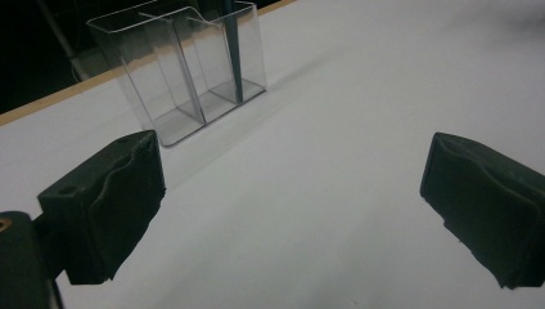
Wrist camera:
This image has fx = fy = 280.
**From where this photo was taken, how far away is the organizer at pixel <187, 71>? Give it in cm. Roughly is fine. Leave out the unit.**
23

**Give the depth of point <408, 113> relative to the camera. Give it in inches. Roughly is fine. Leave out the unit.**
10

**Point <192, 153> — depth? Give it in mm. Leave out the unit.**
235

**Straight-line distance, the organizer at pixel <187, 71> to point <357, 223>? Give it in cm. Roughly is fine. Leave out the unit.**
17

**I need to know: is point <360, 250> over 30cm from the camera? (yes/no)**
no

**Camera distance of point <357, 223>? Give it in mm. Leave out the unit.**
166

